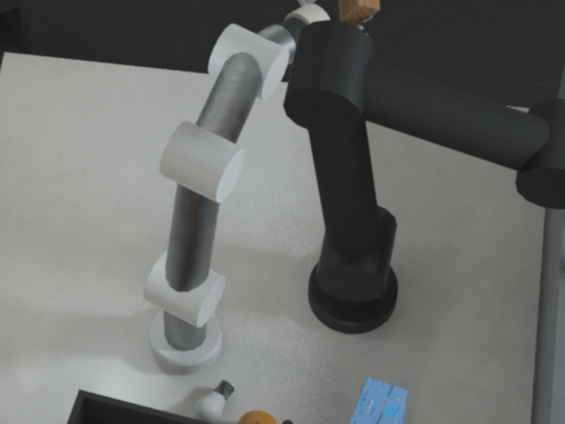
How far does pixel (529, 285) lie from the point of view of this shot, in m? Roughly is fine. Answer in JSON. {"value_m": 3.8}
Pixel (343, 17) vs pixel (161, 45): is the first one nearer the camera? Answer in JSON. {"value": true}
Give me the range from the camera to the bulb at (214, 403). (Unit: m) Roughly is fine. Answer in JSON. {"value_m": 3.6}
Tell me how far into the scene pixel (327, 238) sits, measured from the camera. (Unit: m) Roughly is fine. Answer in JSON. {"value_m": 3.6}
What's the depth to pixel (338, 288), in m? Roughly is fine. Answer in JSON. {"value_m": 3.6}
